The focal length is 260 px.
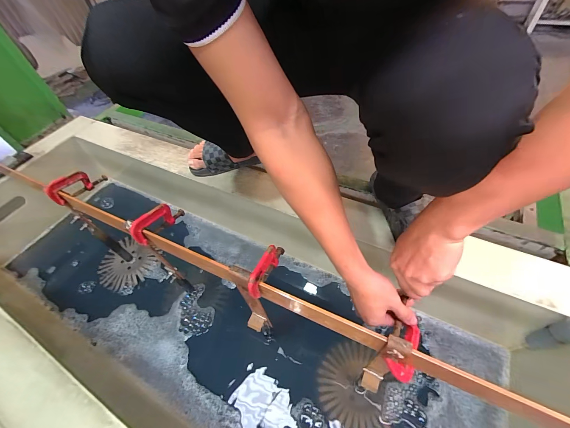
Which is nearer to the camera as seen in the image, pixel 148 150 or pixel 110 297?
pixel 110 297

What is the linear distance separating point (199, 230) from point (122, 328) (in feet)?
1.186

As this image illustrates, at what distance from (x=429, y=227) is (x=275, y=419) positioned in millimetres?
551

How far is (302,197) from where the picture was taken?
31.6 cm

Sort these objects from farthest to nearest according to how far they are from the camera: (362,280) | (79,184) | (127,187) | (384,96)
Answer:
(127,187)
(79,184)
(384,96)
(362,280)

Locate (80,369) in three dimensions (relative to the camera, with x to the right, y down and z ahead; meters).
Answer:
(-0.509, 0.386, 0.645)

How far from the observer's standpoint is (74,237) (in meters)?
1.014

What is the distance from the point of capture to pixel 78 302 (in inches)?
30.86

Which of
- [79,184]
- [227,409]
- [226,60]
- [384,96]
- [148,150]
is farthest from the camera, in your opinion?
[148,150]

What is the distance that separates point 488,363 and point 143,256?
3.328ft

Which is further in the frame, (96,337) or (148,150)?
(148,150)

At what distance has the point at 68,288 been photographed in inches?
39.54

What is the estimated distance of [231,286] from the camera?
0.784 m

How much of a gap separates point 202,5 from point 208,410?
0.739 meters

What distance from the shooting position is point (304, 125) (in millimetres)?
303

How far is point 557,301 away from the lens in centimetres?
45.8

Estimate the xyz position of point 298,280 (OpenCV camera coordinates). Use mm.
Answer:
(42, 204, 793)

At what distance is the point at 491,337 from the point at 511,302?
0.562 ft

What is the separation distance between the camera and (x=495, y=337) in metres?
0.618

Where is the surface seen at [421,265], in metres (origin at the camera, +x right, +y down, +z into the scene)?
(0.174, 0.065, 0.330)

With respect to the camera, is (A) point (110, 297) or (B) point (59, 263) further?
(B) point (59, 263)

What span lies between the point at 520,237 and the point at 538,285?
107mm

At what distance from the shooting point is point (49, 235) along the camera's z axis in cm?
99.6
